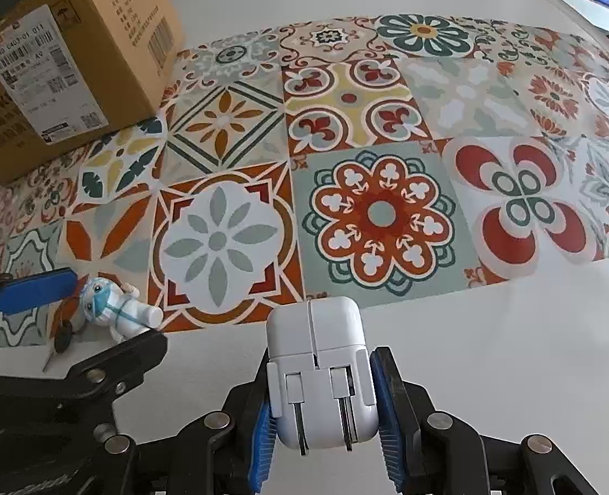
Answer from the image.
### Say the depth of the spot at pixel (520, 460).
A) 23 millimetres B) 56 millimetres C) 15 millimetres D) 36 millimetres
B

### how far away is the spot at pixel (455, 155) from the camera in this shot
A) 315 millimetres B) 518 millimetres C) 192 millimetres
C

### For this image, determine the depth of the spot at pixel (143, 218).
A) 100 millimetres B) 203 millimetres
B

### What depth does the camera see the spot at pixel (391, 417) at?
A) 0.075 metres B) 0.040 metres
A

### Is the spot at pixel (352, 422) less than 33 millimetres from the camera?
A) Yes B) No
B

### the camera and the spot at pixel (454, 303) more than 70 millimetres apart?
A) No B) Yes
B

